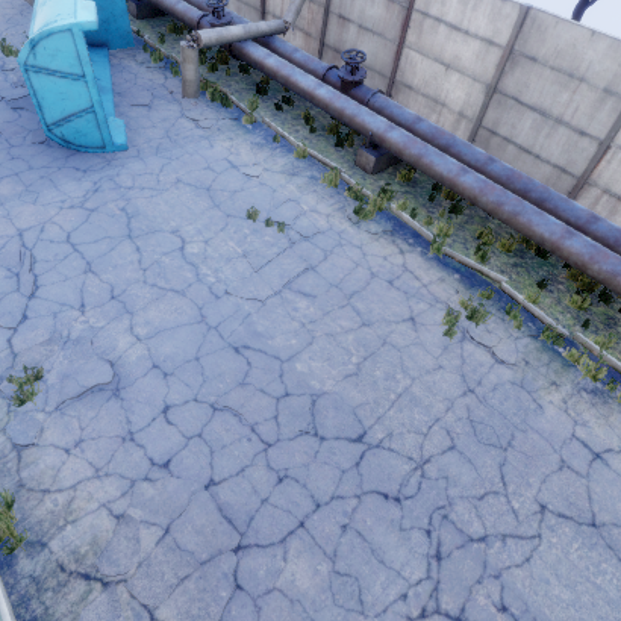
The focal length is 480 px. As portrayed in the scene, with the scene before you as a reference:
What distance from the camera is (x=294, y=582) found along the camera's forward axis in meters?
5.92

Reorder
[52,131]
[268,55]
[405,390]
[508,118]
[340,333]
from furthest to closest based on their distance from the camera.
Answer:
[268,55], [508,118], [52,131], [340,333], [405,390]

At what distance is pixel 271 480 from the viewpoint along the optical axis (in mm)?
6624

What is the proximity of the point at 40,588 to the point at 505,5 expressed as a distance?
13212 mm

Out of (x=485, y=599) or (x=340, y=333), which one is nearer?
(x=485, y=599)

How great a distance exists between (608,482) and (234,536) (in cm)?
539

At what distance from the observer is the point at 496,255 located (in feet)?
34.0

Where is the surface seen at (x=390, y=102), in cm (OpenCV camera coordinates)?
(195, -517, 1163)

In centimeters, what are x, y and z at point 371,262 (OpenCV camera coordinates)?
(122, -99, 966)

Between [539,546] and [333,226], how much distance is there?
654 cm

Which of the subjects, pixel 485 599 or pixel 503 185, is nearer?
pixel 485 599

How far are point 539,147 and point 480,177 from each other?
9.13 ft

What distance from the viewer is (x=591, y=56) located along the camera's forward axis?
979 cm

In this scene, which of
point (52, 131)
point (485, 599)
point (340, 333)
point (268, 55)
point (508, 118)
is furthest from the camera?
point (268, 55)

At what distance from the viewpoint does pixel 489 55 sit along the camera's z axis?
11.2m

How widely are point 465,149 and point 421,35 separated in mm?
3862

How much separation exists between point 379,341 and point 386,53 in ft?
30.0

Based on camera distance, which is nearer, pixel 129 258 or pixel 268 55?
pixel 129 258

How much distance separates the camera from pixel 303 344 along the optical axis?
26.7 ft

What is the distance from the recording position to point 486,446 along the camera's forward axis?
24.4 ft

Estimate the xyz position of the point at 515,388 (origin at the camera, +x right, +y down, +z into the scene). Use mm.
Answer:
(3369, 1243, 8179)

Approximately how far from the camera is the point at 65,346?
746 centimetres

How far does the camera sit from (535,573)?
6.39 m
